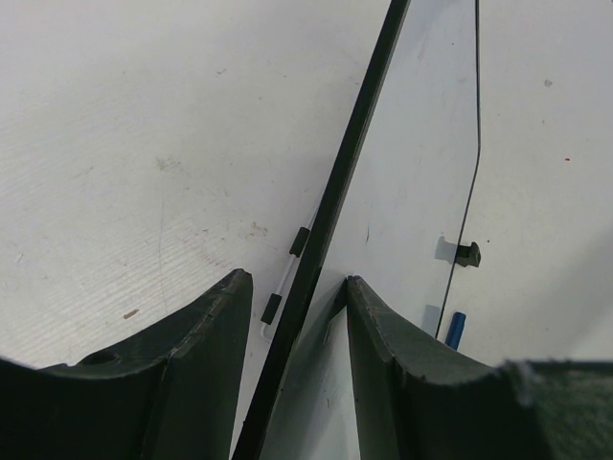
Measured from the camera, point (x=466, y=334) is 41.7 cm away.
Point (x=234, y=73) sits 39.4 cm from the camera.
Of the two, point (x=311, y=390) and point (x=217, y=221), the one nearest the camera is point (x=311, y=390).
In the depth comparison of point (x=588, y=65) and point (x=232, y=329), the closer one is point (x=232, y=329).
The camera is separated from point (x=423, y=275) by 28.1 cm.
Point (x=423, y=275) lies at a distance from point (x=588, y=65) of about 45.0 cm.
